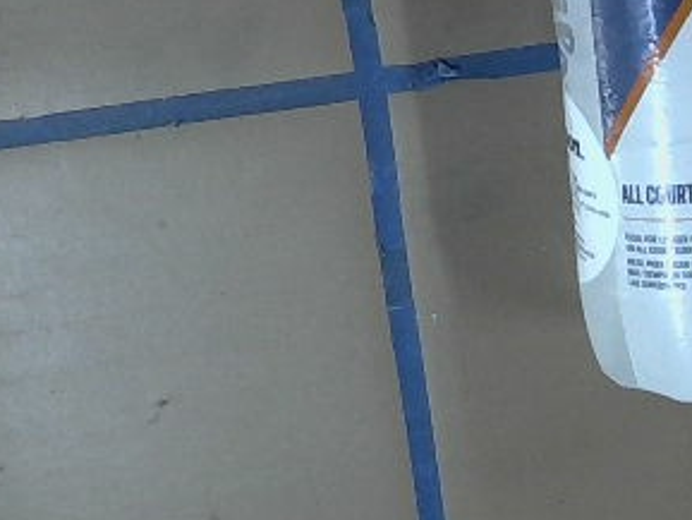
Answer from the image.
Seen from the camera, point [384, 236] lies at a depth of 40.6 cm.
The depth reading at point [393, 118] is 39.1 cm.
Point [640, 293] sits 34.0 cm from the camera.
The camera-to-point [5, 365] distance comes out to 42.7 cm.
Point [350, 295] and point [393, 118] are 6.9 cm apart.
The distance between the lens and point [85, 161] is 39.9 cm.
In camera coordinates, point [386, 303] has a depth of 41.5 cm.
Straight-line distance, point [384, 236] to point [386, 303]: 2.6 cm.
